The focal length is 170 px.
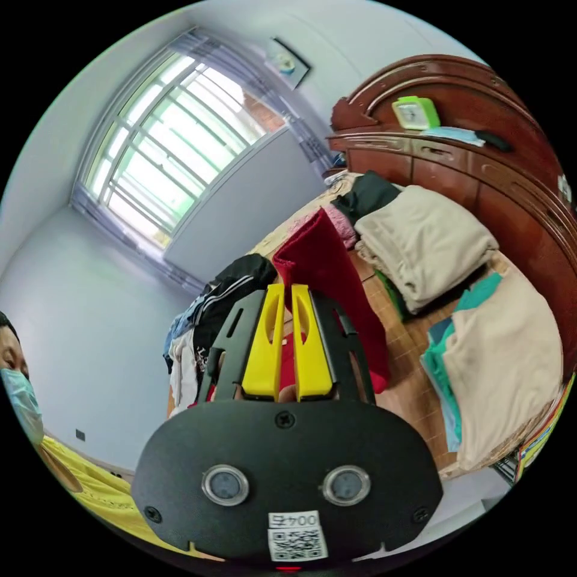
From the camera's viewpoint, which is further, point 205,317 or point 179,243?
point 179,243

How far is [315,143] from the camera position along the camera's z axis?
1364 millimetres

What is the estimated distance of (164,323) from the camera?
75.08 inches

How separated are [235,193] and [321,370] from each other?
2097mm

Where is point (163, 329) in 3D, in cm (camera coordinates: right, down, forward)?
(-168.9, 49.0, 185.6)

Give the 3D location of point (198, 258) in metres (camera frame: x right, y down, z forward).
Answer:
(-1.314, -0.499, 2.198)

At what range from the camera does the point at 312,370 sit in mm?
67

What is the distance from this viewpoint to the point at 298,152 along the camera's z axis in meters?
1.444

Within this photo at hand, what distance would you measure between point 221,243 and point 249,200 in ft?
2.289

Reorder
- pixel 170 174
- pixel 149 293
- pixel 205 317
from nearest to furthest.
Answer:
pixel 205 317 → pixel 170 174 → pixel 149 293

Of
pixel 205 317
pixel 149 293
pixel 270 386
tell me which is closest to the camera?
pixel 270 386

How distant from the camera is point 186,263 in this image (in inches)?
87.81

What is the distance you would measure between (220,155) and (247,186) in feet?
1.648

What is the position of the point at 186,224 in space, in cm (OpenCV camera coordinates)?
(-133.4, -88.5, 182.3)

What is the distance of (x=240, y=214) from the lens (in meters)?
1.863

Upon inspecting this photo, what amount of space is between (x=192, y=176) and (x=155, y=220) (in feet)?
2.718

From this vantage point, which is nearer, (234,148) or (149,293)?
(234,148)

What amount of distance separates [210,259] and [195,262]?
0.264 m

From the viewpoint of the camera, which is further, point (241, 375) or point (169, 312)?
point (169, 312)

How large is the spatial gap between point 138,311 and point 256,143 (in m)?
2.445

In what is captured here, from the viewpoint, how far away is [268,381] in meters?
0.062

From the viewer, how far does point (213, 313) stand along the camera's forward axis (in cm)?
98.9

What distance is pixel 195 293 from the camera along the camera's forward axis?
2.422 metres
